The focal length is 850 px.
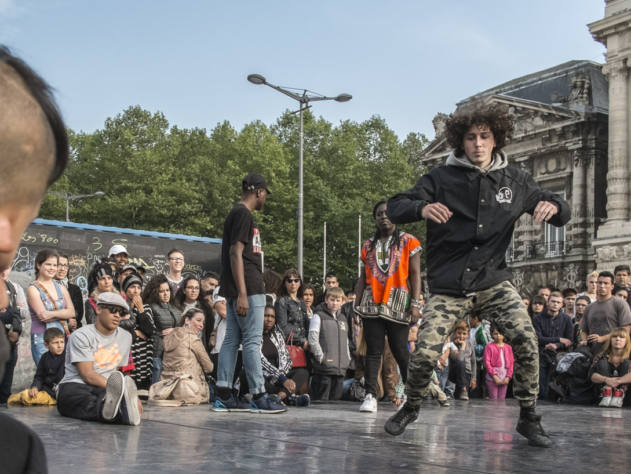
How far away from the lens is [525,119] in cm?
4166

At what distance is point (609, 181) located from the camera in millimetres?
35092

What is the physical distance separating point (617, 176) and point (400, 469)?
32937 millimetres

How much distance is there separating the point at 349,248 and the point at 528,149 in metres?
10.5

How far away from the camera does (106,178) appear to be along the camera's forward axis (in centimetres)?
5065

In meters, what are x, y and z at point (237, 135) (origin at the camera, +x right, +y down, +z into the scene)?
(-5.11, -6.66, 56.05)

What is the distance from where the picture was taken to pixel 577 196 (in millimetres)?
38587

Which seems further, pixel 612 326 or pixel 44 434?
pixel 612 326

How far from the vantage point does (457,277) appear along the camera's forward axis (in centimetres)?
575

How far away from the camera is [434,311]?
581 cm

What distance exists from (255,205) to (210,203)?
42.3m

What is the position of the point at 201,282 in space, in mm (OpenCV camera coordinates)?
(-1685, 679, 12624)

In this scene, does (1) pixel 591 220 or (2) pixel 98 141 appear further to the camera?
(2) pixel 98 141

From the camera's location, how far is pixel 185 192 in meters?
47.5

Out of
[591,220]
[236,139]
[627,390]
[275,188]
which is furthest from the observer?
[236,139]

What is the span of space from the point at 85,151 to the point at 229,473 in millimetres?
51787

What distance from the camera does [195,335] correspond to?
9.96m

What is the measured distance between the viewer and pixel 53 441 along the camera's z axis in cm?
519

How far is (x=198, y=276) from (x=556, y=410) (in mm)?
14006

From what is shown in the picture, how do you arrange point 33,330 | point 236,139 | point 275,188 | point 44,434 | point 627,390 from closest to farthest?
point 44,434 < point 33,330 < point 627,390 < point 275,188 < point 236,139

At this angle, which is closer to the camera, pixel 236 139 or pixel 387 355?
pixel 387 355

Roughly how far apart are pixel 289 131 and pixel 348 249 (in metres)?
11.9

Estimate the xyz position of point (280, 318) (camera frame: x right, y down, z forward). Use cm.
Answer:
(-46, 108, 1134)
